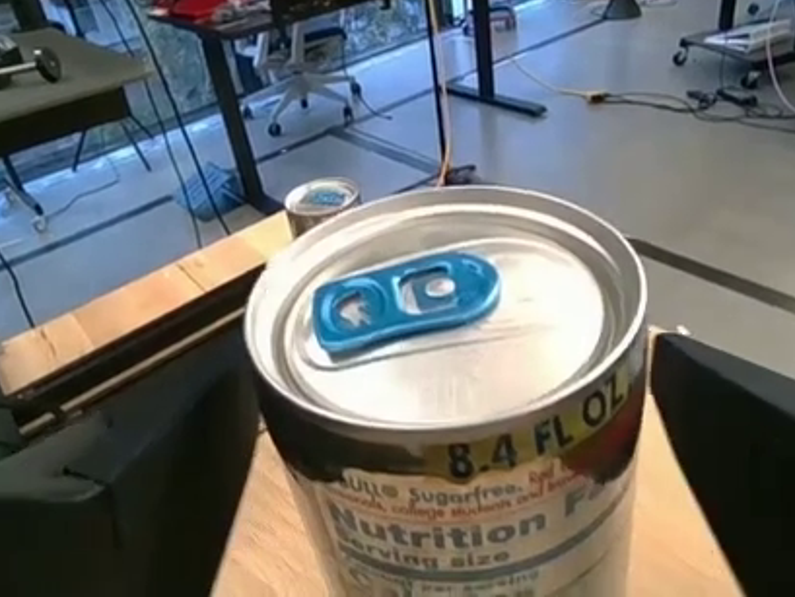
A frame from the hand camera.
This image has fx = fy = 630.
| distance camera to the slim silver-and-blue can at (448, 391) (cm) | 7 |
